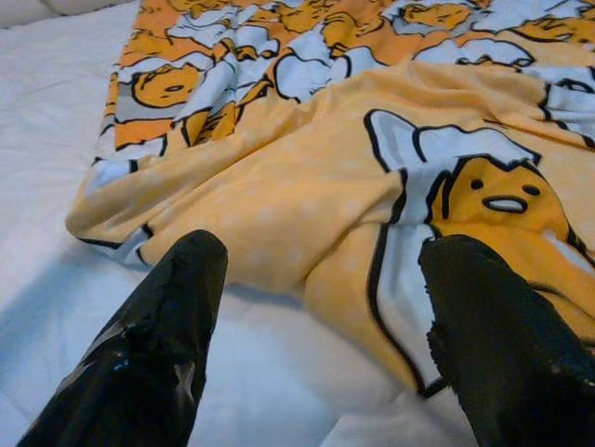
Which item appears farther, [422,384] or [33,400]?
[33,400]

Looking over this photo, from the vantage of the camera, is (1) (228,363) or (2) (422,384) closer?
(2) (422,384)

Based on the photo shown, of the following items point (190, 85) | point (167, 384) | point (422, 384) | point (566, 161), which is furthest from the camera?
point (190, 85)

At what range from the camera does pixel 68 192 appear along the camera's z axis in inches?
14.89

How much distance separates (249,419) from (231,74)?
1.355 feet

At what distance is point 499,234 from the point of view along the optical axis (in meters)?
0.243

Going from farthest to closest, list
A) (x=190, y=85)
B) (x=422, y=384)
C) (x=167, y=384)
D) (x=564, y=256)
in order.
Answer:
(x=190, y=85), (x=564, y=256), (x=422, y=384), (x=167, y=384)

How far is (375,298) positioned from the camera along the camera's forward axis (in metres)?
0.198

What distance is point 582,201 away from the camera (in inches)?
10.89

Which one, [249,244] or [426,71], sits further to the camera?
[426,71]

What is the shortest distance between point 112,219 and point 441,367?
260 mm

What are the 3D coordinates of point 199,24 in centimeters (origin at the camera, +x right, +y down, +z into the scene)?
(-18.6, -37.5, 72.1)

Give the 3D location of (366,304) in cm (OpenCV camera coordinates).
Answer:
(3.7, 4.4, 19.8)

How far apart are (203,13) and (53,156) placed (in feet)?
1.627

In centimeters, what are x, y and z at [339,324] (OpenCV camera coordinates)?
(2.5, 5.9, 21.5)

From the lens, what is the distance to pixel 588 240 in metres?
0.253

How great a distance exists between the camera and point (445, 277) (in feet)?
0.295

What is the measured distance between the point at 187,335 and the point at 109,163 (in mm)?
246

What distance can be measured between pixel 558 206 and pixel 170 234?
264 mm

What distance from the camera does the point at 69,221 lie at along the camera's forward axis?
0.953ft

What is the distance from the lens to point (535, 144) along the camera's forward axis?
0.323m

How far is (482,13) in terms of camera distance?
1.854 feet

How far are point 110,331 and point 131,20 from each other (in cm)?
96.1
